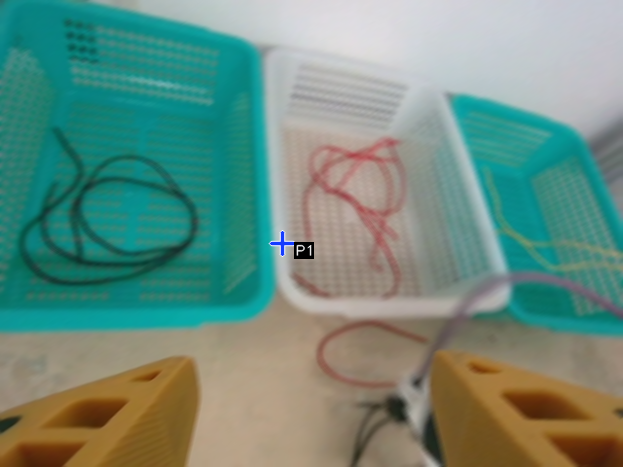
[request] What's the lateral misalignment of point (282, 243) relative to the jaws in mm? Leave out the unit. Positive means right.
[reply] -26
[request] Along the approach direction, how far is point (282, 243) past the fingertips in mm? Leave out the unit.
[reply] 244
